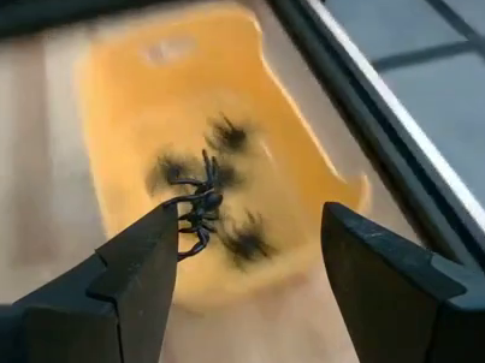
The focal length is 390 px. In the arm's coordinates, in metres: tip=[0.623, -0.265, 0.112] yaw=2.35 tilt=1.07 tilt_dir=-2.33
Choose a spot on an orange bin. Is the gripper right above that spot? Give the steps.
Orange bin: pixel (196, 171)
Spot straight below the gripper: (257, 330)
Error right in the image ≈ -0.030 m
Error up in the image ≈ 0.085 m
Image right, in the arm's axes = (cos(yaw), sin(yaw)) = (cos(2.35), sin(2.35)) = (-0.703, 0.711)
Image up, in the arm's axes = (-sin(yaw), cos(yaw)) = (-0.711, -0.703)
Move = error right · image right + error up · image up = -0.030 · (-0.703, 0.711) + 0.085 · (-0.711, -0.703) = (-0.039, -0.081) m
New position = tip + move = (0.623, -0.265) + (-0.039, -0.081) = (0.584, -0.346) m
Distance to move = √((-0.039)² + (-0.081)²) = 0.090 m
Lined up (within 0.02 m)? 0.090 ≥ 0.02, so no
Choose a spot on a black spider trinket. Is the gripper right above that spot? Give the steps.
Black spider trinket: pixel (196, 212)
Spot straight below the gripper: (257, 330)
Error right in the image ≈ -0.029 m
Error up in the image ≈ 0.059 m
Image right, in the arm's axes = (cos(yaw), sin(yaw)) = (cos(2.35), sin(2.35)) = (-0.703, 0.711)
Image up, in the arm's axes = (-sin(yaw), cos(yaw)) = (-0.711, -0.703)
Move = error right · image right + error up · image up = -0.029 · (-0.703, 0.711) + 0.059 · (-0.711, -0.703) = (-0.022, -0.062) m
New position = tip + move = (0.623, -0.265) + (-0.022, -0.062) = (0.601, -0.327) m
Distance to move = √((-0.022)² + (-0.062)²) = 0.066 m
Lined up (within 0.02 m)? 0.066 ≥ 0.02, so no
